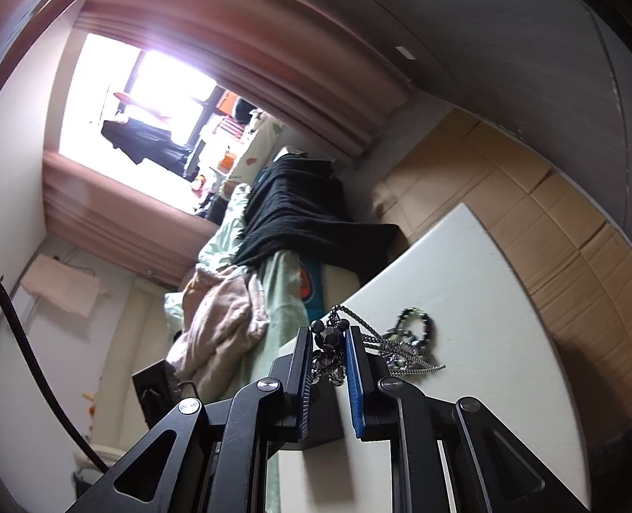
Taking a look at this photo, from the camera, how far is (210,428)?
0.202 feet

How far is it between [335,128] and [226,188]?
860 millimetres

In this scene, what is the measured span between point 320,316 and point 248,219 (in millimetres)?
722

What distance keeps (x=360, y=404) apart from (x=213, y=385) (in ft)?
2.38

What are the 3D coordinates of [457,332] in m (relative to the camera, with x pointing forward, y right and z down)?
(0.213, 0.135, 0.071)

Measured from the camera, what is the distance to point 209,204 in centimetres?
204.1

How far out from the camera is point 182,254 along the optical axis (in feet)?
6.49

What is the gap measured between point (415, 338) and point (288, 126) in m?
1.37

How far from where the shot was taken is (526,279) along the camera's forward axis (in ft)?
1.59

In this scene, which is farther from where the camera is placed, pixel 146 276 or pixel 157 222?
pixel 146 276

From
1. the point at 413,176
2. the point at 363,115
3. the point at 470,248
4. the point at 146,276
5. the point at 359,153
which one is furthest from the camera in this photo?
the point at 146,276

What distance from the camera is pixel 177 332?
3.944ft

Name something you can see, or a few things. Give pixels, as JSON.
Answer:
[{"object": "bracelets", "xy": [411, 324]}]

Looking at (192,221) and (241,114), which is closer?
(241,114)

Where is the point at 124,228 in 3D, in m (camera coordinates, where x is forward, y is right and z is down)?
(1.705, -1.583, -0.249)

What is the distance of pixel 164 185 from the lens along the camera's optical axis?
1930 millimetres

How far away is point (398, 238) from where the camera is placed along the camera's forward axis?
3.219ft

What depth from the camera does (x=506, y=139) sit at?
0.66 metres
